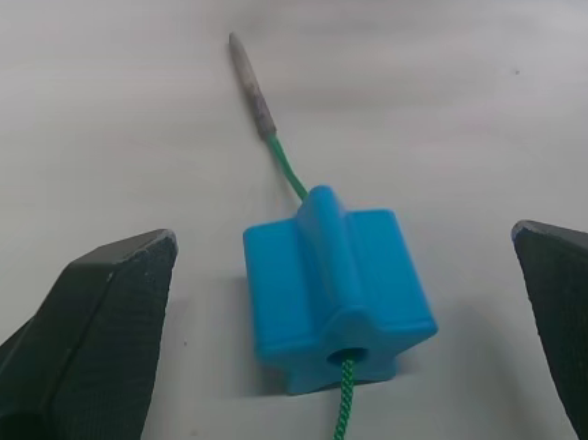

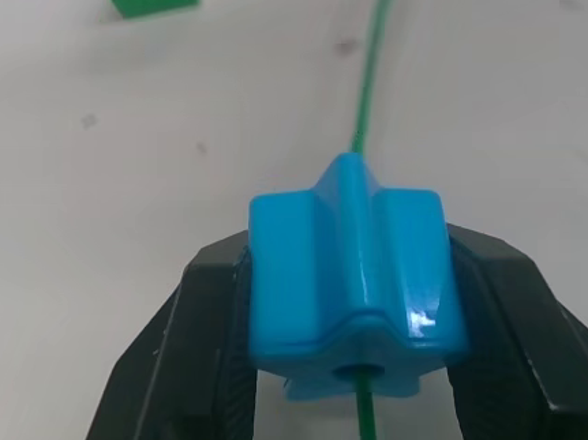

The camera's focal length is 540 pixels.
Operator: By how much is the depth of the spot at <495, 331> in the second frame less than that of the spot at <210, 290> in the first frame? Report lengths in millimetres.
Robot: 55
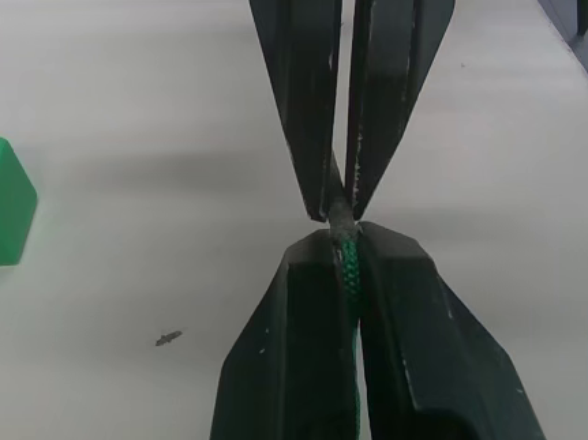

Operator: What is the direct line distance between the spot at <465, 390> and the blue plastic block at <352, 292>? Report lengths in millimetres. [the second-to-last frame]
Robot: 24
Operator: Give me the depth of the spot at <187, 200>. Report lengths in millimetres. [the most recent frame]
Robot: 181
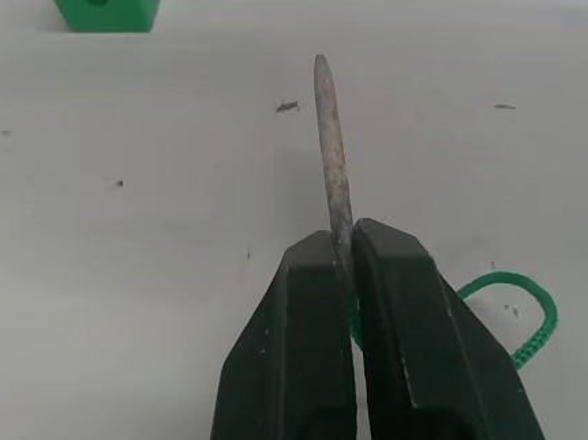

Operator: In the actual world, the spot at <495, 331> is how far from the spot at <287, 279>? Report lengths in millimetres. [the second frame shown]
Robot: 29
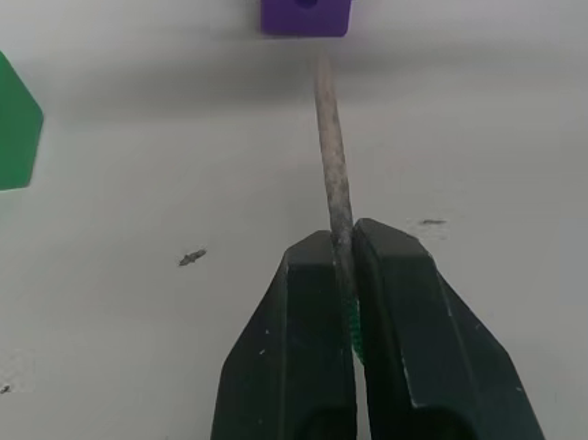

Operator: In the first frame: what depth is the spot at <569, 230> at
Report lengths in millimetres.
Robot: 91
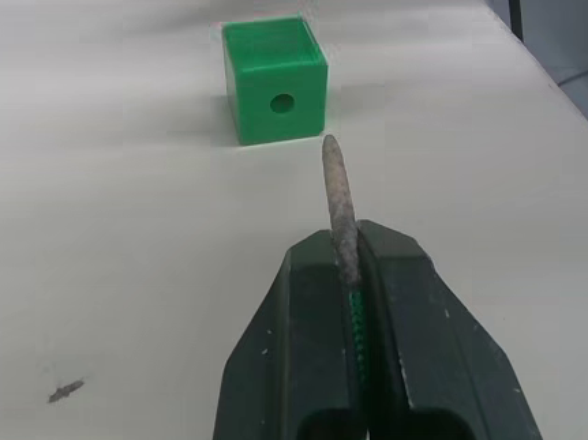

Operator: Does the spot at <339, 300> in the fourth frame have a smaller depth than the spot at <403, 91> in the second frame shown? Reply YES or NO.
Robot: YES.
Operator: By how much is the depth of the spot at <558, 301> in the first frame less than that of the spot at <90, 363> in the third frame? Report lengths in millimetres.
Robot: 60
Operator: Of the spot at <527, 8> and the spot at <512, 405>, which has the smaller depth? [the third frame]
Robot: spot at <512, 405>
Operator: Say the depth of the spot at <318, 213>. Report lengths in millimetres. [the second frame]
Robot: 85
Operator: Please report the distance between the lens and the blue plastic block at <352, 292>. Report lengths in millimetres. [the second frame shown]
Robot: 72
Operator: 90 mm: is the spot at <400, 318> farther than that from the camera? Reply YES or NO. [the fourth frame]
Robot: NO.
